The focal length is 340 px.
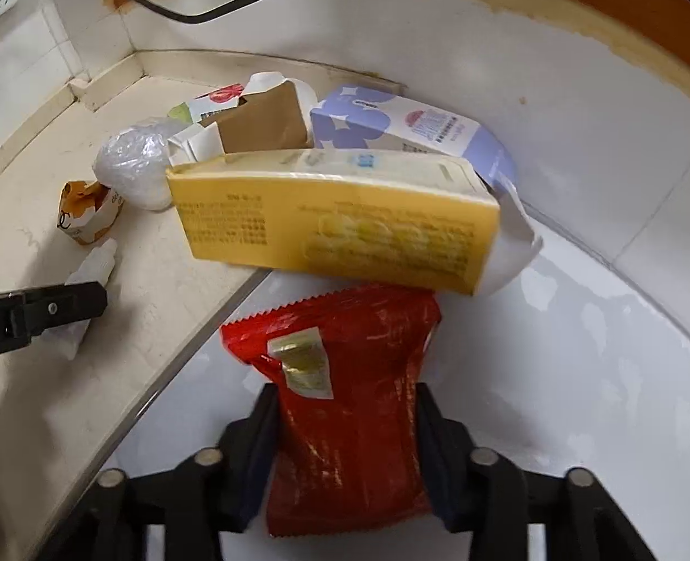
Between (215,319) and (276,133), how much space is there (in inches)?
3.95

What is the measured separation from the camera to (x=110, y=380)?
0.433 feet

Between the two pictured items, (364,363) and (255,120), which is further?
(255,120)

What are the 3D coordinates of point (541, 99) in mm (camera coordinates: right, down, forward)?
(86, -81, 116)

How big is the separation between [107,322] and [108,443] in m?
0.064

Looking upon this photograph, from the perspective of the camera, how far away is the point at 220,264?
0.160 m

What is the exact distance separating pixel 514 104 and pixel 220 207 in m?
0.136

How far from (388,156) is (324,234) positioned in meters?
0.037

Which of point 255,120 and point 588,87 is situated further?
point 255,120

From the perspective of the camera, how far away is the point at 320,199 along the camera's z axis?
0.108 m

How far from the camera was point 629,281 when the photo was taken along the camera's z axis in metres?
0.137

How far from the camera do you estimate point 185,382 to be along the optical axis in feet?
0.434

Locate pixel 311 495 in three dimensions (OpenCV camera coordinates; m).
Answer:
(-0.010, 0.063, 0.086)

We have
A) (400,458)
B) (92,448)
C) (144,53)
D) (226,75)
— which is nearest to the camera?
(400,458)

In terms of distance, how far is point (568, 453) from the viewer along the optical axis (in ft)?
0.341

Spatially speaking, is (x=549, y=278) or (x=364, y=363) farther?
(x=549, y=278)

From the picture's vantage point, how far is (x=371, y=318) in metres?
0.115

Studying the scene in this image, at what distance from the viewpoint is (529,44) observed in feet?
0.330

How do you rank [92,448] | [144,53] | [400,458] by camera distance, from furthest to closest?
1. [144,53]
2. [92,448]
3. [400,458]

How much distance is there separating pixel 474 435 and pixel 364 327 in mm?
61

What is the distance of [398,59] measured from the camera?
0.151 meters

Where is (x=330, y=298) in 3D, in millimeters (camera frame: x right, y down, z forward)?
(-5, 7, 123)

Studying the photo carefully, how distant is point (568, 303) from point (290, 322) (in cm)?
12.7
